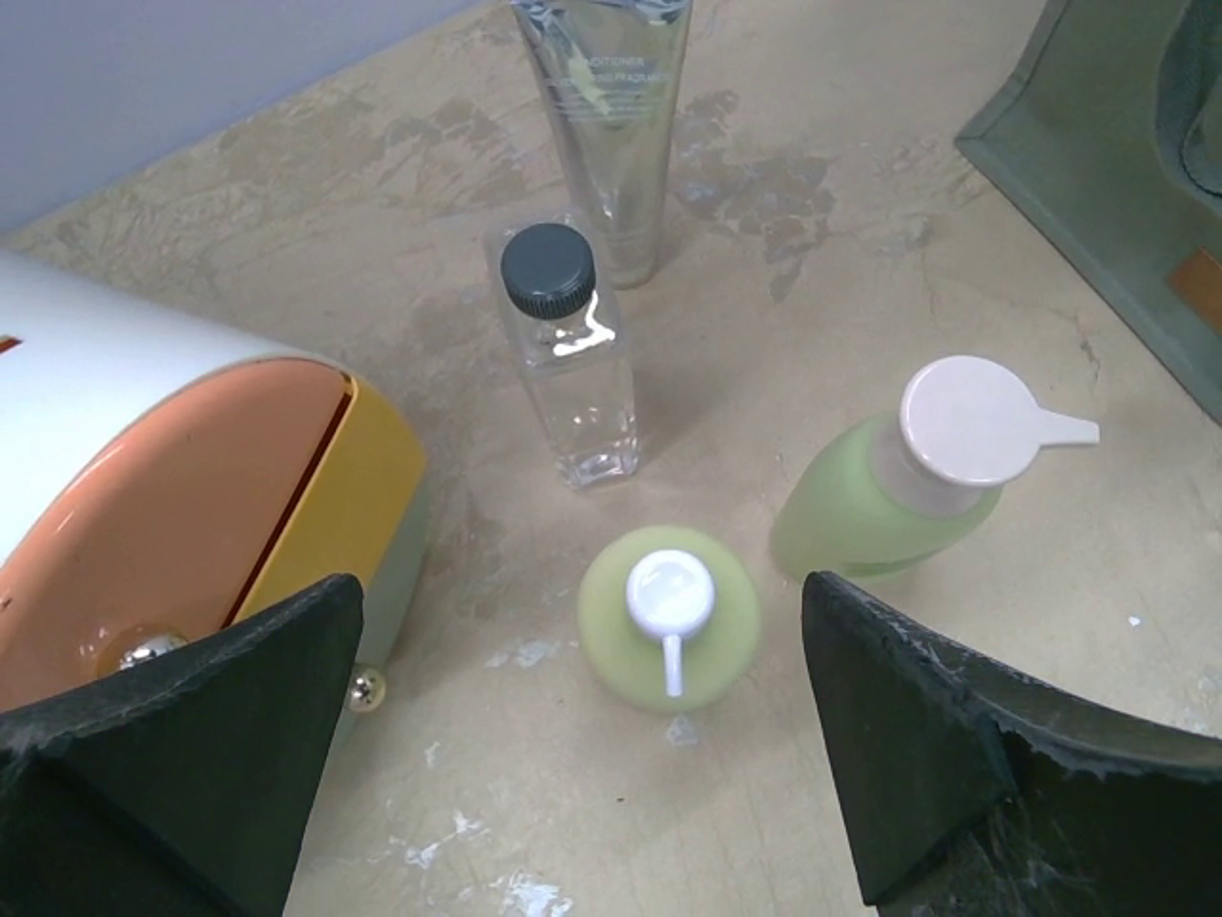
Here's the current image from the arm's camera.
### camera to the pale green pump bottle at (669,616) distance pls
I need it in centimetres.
about 24.8 cm

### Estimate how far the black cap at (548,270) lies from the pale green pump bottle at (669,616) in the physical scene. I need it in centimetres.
about 13.4 cm

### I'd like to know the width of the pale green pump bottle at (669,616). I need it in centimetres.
about 7.3 cm

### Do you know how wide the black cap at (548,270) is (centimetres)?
about 3.5 cm

